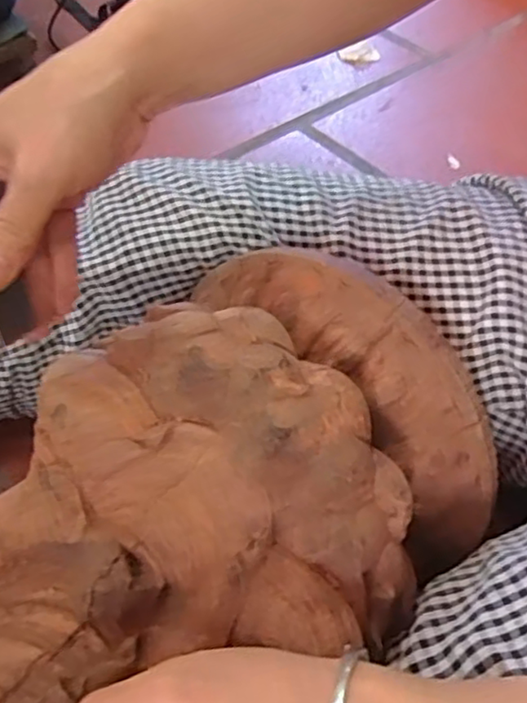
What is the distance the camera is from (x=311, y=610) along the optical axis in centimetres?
27.4

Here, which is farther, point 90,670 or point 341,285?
point 341,285

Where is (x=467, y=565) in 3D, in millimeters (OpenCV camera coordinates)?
(99, 104, 334)

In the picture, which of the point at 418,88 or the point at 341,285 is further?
the point at 418,88

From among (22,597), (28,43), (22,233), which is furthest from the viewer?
(28,43)

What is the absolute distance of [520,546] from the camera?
12.85 inches

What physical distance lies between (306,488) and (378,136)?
2.026 ft

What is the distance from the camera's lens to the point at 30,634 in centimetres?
28.7

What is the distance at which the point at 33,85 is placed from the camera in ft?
0.853

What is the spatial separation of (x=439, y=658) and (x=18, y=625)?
7.14 inches

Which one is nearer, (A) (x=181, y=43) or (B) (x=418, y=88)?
(A) (x=181, y=43)

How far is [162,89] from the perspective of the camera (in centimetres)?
28.6

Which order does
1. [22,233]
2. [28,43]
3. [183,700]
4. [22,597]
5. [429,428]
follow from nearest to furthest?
[183,700], [22,233], [22,597], [429,428], [28,43]

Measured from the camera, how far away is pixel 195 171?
16.92 inches

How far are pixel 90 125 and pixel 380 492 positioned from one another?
0.658 feet

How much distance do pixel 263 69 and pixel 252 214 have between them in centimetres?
10.3

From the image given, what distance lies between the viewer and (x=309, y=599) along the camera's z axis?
0.909 feet

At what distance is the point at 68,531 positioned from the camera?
0.980 ft

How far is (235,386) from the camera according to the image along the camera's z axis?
28.6 centimetres

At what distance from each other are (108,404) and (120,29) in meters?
0.169

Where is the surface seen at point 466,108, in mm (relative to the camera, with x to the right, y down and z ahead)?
(251, -304, 798)

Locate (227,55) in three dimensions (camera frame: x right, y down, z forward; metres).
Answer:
(-0.017, -0.141, 0.295)

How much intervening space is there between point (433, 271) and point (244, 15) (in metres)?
0.183
